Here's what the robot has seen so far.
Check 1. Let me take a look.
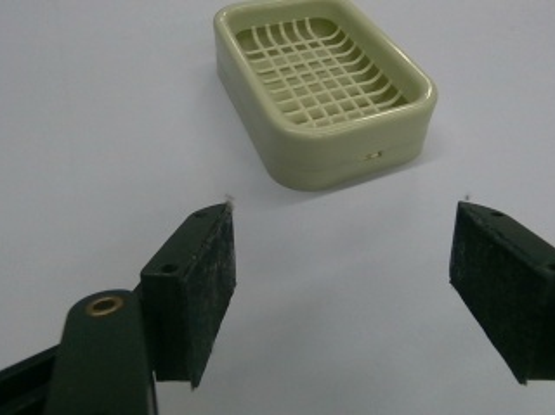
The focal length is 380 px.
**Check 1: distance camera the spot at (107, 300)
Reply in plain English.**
It's 7.0 centimetres away.

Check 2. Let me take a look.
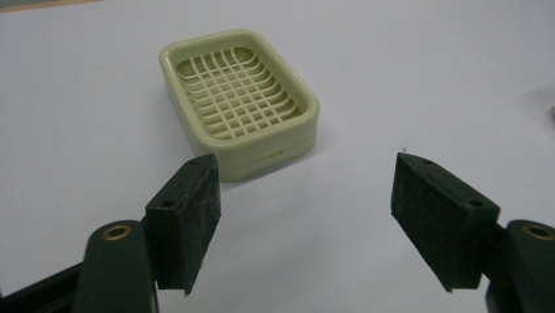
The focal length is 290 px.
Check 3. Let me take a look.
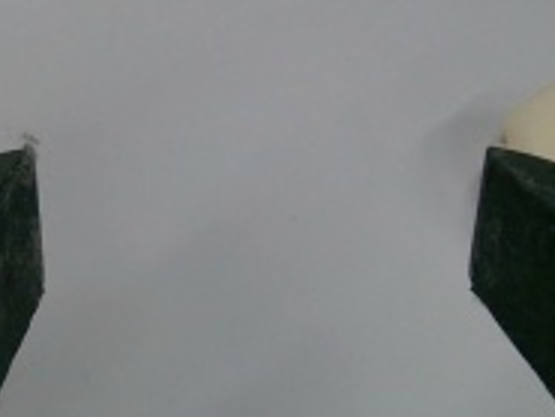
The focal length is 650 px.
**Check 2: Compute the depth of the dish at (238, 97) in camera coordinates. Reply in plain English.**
Its depth is about 20.8 centimetres.

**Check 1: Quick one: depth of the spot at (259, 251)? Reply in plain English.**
About 15.7 centimetres.

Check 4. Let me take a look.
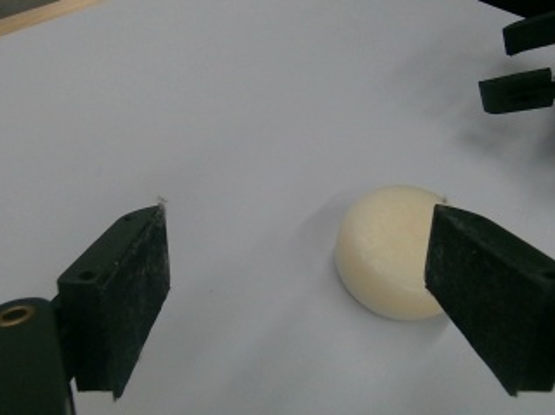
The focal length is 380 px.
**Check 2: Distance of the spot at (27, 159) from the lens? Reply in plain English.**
The spot at (27, 159) sits about 18.8 centimetres away.

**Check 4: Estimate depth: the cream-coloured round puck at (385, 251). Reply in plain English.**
17.5 centimetres or so.

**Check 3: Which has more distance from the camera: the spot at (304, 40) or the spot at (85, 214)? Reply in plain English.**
The spot at (304, 40) is more distant.

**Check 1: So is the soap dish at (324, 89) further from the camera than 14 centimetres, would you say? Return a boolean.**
True

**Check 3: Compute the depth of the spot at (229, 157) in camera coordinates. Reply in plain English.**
Roughly 23.7 centimetres from the viewpoint.

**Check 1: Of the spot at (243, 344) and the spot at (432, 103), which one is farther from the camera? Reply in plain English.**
The spot at (432, 103) is deeper.

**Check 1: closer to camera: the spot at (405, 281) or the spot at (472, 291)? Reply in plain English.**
The closer one is the spot at (472, 291).

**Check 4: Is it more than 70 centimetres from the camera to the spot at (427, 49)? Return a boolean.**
False

